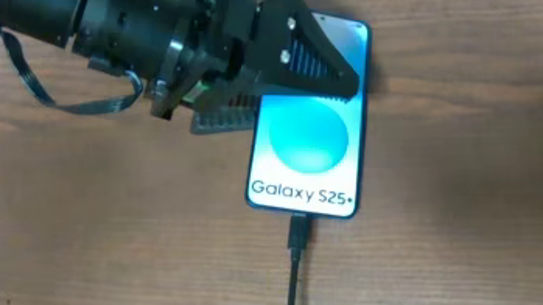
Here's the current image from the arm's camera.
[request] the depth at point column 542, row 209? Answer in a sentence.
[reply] The estimated depth of point column 542, row 209 from the camera is 0.302 m.
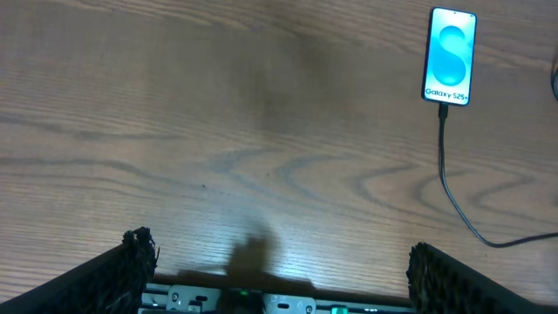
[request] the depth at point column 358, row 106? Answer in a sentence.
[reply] The estimated depth of point column 358, row 106 from the camera is 0.439 m.
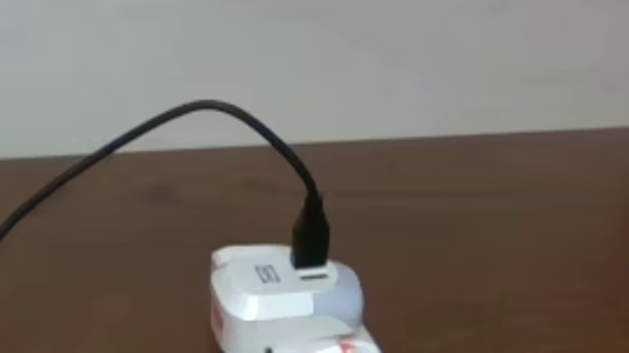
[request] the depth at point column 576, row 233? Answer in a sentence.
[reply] The estimated depth of point column 576, row 233 from the camera is 0.545 m.
